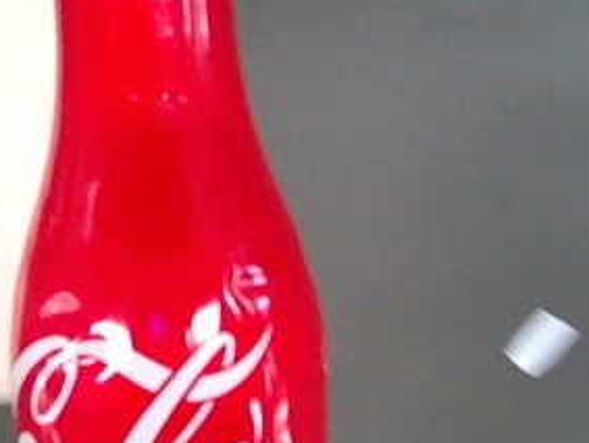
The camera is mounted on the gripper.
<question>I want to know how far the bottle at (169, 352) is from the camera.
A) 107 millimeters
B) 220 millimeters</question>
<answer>A</answer>
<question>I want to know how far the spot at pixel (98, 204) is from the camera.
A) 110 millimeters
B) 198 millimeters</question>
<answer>A</answer>
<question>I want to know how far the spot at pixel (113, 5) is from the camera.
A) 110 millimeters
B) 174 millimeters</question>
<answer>A</answer>
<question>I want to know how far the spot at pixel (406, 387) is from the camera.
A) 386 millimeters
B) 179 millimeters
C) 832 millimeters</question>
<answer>A</answer>
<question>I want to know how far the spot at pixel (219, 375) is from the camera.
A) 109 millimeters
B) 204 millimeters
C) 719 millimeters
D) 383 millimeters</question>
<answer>A</answer>
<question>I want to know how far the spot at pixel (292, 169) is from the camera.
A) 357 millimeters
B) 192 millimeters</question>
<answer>A</answer>
